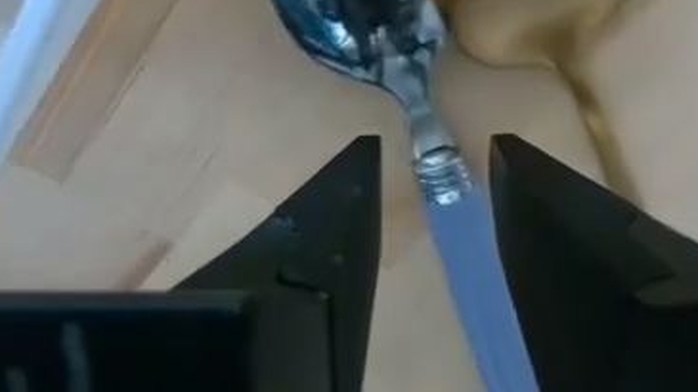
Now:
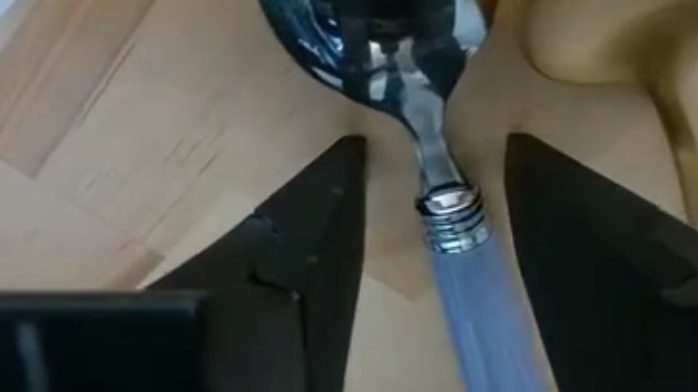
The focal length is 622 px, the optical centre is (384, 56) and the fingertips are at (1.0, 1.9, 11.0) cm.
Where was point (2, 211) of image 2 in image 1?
[34, 216]
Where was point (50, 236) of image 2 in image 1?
[75, 235]
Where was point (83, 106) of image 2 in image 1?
[104, 117]
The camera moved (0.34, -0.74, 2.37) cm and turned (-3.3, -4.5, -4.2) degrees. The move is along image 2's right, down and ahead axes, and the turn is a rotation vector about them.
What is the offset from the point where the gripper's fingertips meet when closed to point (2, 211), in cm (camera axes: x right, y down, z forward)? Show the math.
Same point in image 1: (34, 216)
Lens distortion: small
Without the rotation = (34, 216) rotated by (3.3, 4.5, 4.2) degrees = (90, 150)
Parallax in x = 90 − 2 = 88 px
Pixels from centre = 90 − 384 = -294 px
Depth = (focal length × move right − pixels from centre × move ahead) / parallax = (622 × 0.34 − (-294) × 2.37) / 88 = (211.48 − (-696.78)) / 88 = 908.26 / 88 = 10.3 cm
Right of the camera = (x − centre x) × depth / focal length = (2 − 384) × 10.3 / 622 = -6.3 cm
Down from the camera = (y − centre y) × depth / focal length = (211 − 56) × 10.3 / 622 = 2.6 cm
From the fingertips = (right, down, depth) − fingertips = (-6.3, 2.6, 10.3) − (1.0, 1.9, 11.0) = (-7.3, 0.7, -0.7) cm
Is that point where the fingertips would close? no
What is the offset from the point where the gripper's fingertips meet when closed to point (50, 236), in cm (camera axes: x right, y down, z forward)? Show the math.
Same point in image 1: (75, 235)
Lens distortion: small
Without the rotation = (75, 235) rotated by (3.3, 4.5, 4.2) degrees = (127, 171)
Parallax in x = 127 − 50 = 77 px
Pixels from centre = 127 − 384 = -257 px
Depth = (focal length × move right − pixels from centre × move ahead) / parallax = (622 × 0.34 − (-257) × 2.37) / 77 = (211.48 − (-609.09)) / 77 = 820.57 / 77 = 10.7 cm
Right of the camera = (x − centre x) × depth / focal length = (50 − 384) × 10.7 / 622 = -5.7 cm
Down from the camera = (y − centre y) × depth / focal length = (236 − 56) × 10.7 / 622 = 3.1 cm
From the fingertips = (right, down, depth) − fingertips = (-5.7, 3.1, 10.7) − (1.0, 1.9, 11.0) = (-6.7, 1.2, -0.3) cm
Is that point where the fingertips would close? no
